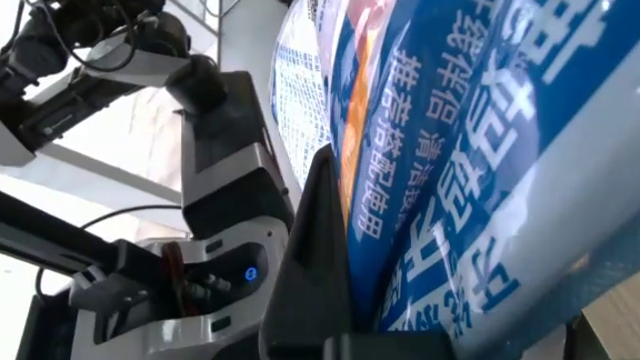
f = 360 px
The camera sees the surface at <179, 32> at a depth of 52.7cm.
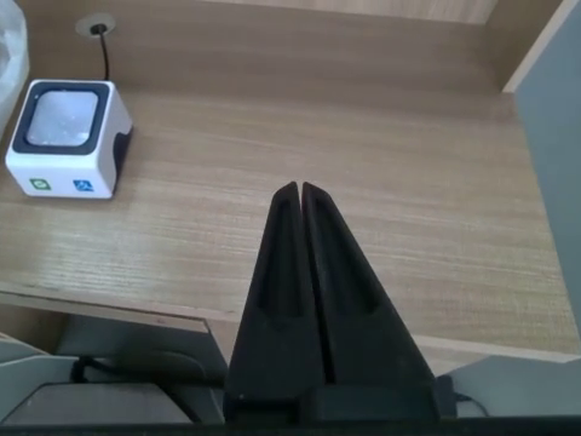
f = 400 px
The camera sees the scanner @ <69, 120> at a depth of 39.2cm.
